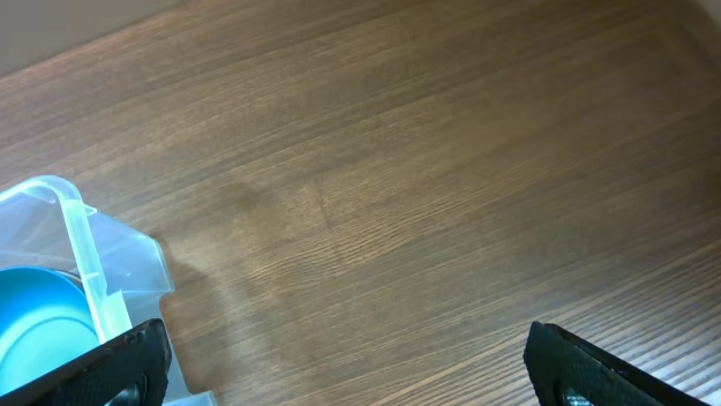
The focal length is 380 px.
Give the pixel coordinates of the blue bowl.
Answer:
(31,330)

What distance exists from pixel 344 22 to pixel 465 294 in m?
0.340

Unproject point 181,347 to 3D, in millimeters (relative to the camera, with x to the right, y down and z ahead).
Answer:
(-173, 141, 359)

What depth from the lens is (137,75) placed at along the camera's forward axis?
0.442 m

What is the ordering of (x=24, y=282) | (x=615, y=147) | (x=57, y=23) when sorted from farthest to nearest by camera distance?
(x=57, y=23), (x=615, y=147), (x=24, y=282)

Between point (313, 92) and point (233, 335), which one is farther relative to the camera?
point (313, 92)

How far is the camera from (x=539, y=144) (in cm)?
39.5

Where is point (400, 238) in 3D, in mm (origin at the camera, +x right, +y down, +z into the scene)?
(40, 35, 377)

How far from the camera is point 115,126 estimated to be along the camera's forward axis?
0.426 metres

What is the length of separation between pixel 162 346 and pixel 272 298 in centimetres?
28.5

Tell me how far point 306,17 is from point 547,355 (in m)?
0.462

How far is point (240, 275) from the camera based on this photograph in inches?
14.76

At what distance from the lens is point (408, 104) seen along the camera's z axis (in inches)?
16.36

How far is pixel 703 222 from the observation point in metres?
0.366

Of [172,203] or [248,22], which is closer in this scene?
[172,203]

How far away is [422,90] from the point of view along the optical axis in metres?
0.419

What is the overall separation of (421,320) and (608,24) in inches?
15.67

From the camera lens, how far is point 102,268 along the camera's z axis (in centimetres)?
26.1
